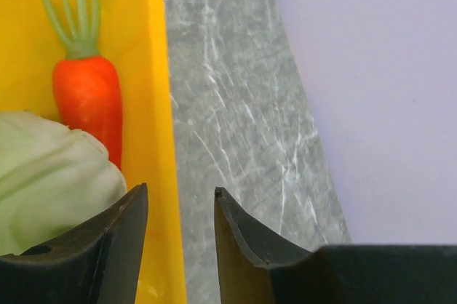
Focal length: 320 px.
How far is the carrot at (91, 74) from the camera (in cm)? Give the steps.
Real size ≈ 3.9 cm
Edges: (52, 80), (116, 71)
Apparent size = sqrt((116 - 52)^2 + (80 - 71)^2) = 65 px
Distance from the camera = focal length * real size / apparent size = 320 * 3.9 / 65 = 19.2 cm
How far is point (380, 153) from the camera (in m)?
0.356
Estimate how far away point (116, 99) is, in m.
0.202
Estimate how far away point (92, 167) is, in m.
0.128
